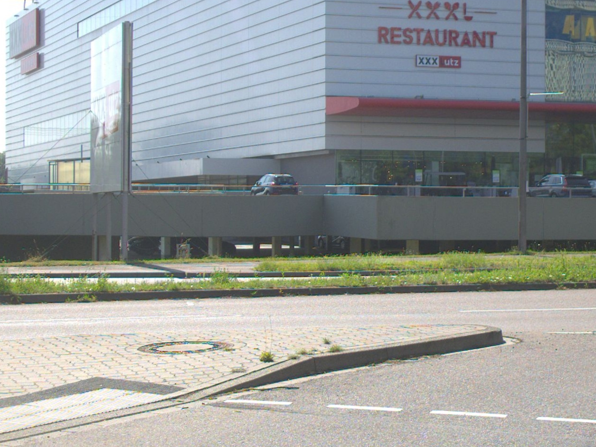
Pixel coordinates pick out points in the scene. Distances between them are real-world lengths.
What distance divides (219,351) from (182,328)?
3.23 meters

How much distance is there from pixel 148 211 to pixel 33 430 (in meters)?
40.1

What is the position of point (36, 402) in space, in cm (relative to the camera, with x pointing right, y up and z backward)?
(-175, -120, -1094)

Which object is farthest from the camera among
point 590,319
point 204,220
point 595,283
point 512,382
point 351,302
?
point 204,220

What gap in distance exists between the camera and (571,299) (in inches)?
832

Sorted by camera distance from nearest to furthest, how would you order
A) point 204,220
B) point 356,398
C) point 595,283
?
point 356,398, point 595,283, point 204,220

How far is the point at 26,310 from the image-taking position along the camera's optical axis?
63.3 feet

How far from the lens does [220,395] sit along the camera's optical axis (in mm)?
11370

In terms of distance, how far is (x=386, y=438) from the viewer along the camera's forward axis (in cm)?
971

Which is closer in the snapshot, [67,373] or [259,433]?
[259,433]

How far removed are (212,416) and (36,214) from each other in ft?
135

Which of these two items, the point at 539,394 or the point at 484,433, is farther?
the point at 539,394

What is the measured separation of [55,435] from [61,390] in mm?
1714

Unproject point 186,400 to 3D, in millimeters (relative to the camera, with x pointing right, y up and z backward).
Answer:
(-768, -1208, -11226)

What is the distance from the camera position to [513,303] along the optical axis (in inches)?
798

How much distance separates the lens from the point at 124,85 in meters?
42.8

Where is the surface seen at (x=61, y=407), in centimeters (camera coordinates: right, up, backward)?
(-156, -121, -1076)

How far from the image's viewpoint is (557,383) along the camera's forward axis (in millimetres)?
12041

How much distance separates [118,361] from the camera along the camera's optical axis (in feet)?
41.3

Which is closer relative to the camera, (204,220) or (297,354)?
(297,354)

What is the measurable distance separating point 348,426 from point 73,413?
181cm

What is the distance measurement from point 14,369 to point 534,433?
432cm

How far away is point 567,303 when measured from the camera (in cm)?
2023
